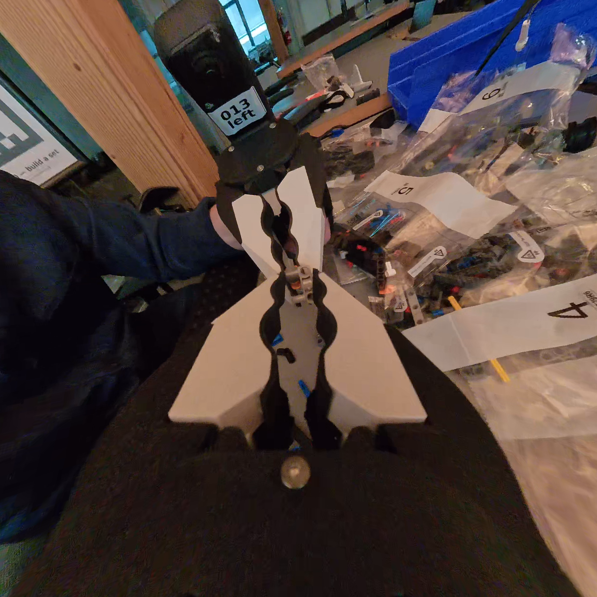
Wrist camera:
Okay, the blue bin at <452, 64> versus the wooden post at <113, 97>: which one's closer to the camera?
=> The blue bin
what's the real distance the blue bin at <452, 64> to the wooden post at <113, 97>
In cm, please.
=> 66.0 centimeters
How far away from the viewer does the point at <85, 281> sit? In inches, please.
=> 14.5 inches
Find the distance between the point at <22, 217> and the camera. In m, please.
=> 0.303 meters
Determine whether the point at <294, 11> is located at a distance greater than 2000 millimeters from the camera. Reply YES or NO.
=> YES
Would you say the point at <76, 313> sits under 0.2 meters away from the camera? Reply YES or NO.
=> NO
